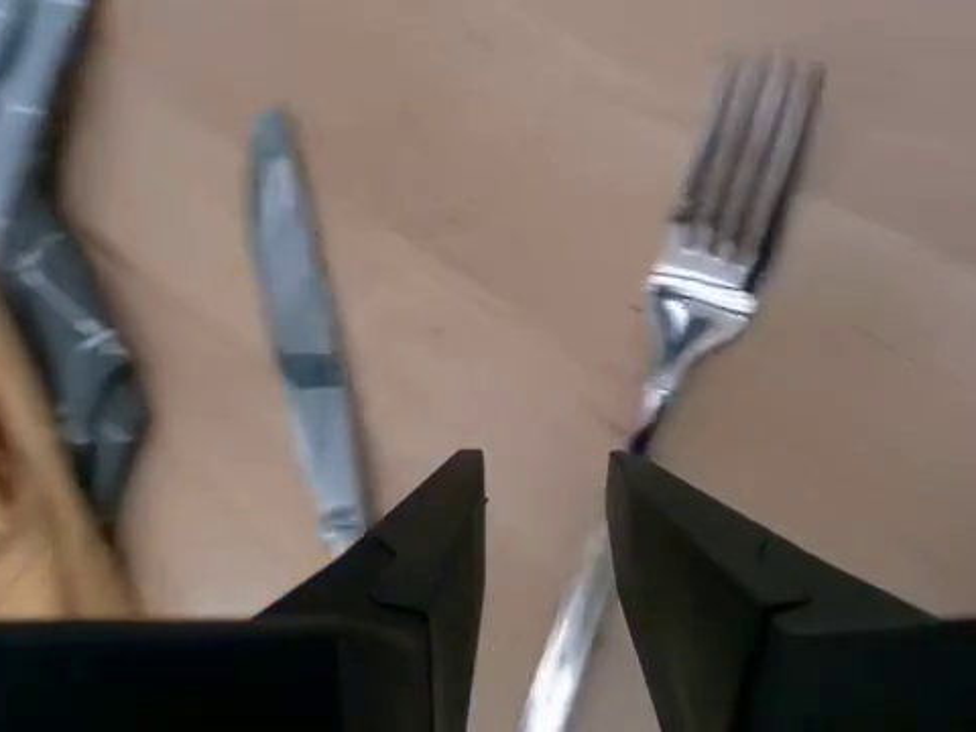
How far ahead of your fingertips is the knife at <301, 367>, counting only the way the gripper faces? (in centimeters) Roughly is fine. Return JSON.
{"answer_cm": 6}
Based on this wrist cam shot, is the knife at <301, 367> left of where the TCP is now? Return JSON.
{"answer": true}
